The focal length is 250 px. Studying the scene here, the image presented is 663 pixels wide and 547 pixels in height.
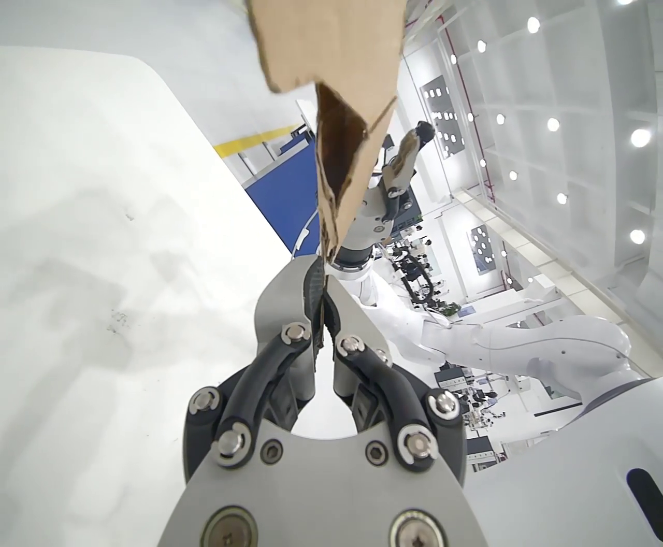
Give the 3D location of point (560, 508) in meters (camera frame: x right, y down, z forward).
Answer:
(0.269, 0.258, 0.240)

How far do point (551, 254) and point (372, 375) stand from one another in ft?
25.63

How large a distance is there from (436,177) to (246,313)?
7429mm

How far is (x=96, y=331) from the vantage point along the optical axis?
22.9 cm

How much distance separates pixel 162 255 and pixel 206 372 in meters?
0.17

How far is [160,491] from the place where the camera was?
222mm

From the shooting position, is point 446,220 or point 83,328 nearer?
point 83,328

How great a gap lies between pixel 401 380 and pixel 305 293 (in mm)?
51

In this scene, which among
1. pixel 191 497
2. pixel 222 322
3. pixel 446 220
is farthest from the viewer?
pixel 446 220

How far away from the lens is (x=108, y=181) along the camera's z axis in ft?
0.96

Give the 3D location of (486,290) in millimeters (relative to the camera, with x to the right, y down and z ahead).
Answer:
(4476, 293, 6679)

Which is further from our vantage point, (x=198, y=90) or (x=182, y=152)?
(x=198, y=90)

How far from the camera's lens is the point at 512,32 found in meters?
3.94

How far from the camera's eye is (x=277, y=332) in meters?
0.10

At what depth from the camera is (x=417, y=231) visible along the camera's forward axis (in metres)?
6.72

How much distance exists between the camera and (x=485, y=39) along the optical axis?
451.9 centimetres

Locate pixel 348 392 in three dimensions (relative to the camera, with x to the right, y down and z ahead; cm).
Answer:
(0.9, 4.0, 8.8)

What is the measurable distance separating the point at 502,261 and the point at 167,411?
309.68 inches

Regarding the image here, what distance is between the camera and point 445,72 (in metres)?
5.63

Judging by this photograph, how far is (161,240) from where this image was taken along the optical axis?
0.33 meters

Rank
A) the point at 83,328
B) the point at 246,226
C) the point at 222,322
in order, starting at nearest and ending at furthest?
the point at 83,328 < the point at 222,322 < the point at 246,226

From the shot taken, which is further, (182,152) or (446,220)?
(446,220)

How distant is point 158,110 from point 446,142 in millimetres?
7576
